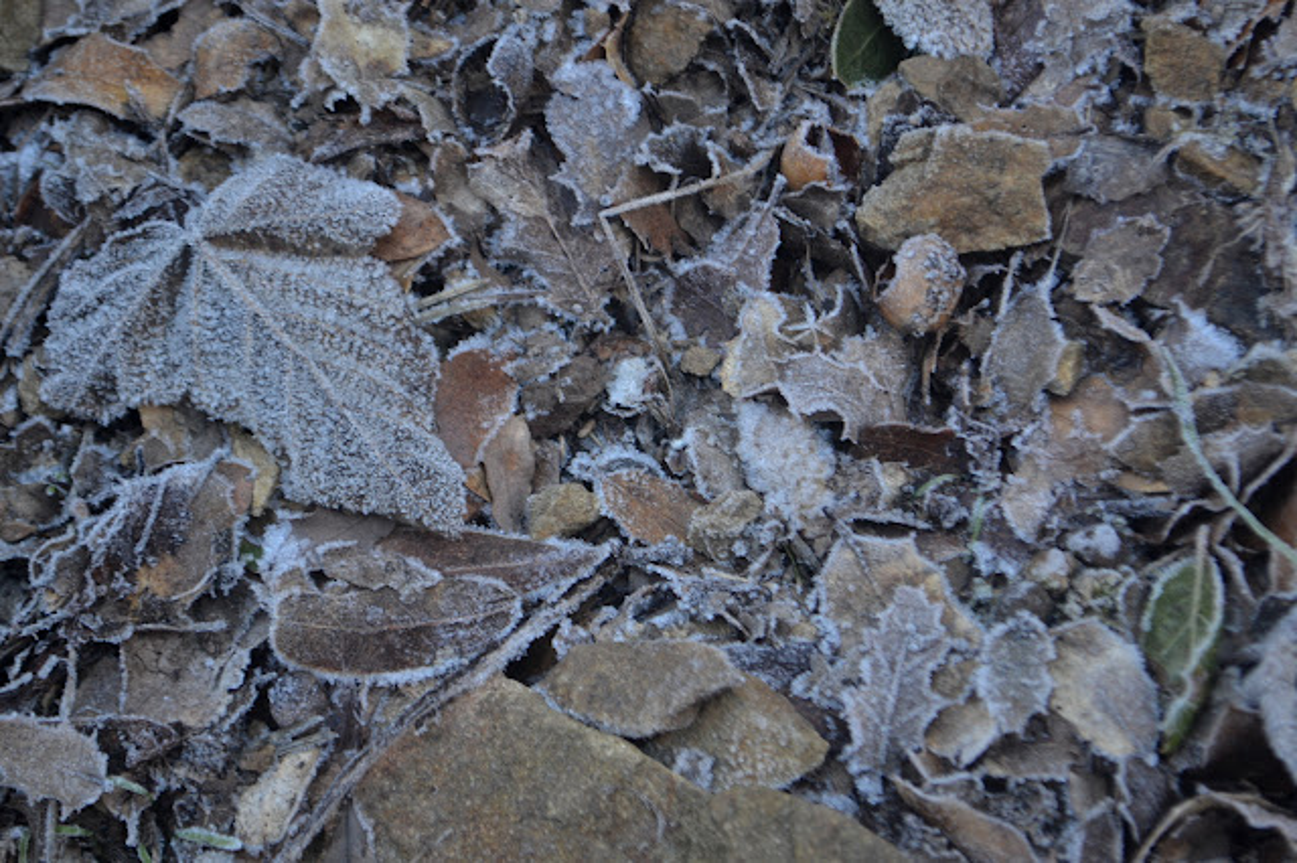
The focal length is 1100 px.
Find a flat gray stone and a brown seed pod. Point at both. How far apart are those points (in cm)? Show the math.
Flat gray stone: at (639, 685), depth: about 24.1 cm
Brown seed pod: at (923, 286), depth: about 26.9 cm
Difference across the image: about 11.5 cm
Depth difference = 26.9 - 24.1 = 2.8 cm
Distance = sqrt(difference across the image^2 + depth difference^2) = sqrt(11.5^2 + 2.8^2) = 11.8 cm
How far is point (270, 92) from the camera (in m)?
0.32
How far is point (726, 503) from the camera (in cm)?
26.7
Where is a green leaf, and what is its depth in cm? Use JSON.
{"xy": [1182, 639], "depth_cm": 23.3}
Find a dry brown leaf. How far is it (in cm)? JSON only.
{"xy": [394, 629], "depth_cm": 25.9}
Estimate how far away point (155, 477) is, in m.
0.28
